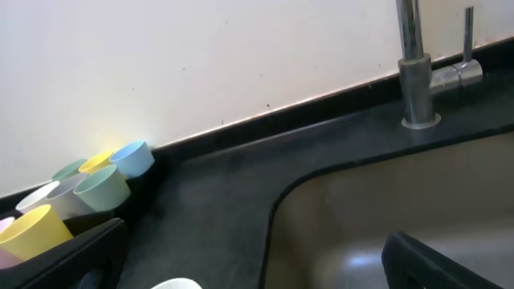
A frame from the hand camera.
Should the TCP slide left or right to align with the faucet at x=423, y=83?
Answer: right
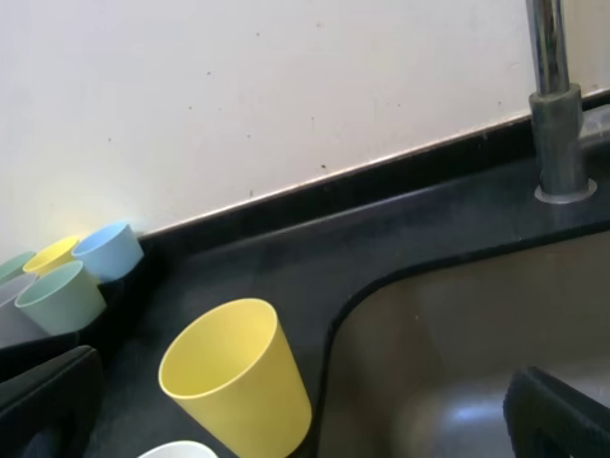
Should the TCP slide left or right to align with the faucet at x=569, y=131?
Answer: right
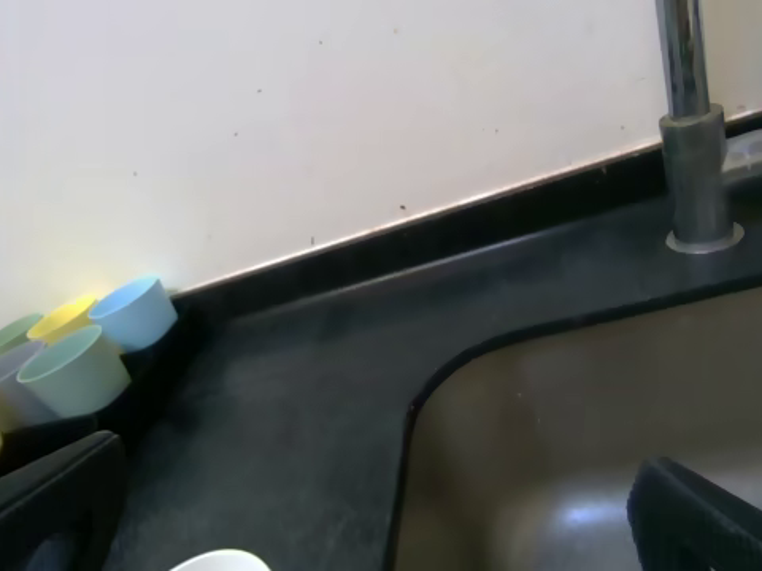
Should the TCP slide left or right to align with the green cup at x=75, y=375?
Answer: left
